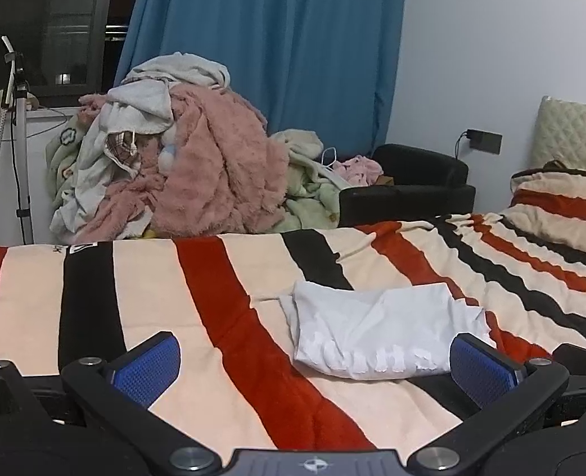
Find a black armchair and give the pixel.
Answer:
(408, 181)

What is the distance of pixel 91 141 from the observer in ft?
4.383

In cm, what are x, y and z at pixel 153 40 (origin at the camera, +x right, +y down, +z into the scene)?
(-62.5, -87.0, 163.9)

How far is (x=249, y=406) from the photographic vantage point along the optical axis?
48.3 cm

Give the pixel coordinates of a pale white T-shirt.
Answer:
(383,330)

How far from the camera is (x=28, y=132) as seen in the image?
149.9cm

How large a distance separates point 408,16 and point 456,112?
655 mm

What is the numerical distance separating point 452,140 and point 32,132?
1888 mm

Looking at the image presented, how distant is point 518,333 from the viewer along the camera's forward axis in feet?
2.205

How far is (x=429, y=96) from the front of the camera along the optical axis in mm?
1918

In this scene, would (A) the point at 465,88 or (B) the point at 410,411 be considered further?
(A) the point at 465,88

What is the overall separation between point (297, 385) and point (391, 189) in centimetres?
125.7

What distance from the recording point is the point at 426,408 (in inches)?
19.14

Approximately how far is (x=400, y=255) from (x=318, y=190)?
75.1 cm

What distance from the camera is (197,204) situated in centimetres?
134.2

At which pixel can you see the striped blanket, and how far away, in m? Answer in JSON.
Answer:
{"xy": [210, 310], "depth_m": 0.681}

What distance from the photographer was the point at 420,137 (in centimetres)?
200.4

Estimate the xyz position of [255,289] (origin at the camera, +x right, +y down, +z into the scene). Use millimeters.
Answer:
(-71, 95, 774)

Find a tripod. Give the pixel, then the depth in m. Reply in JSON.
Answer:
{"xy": [19, 159], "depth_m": 1.312}

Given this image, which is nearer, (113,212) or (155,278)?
(155,278)

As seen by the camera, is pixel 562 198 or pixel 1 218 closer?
pixel 562 198
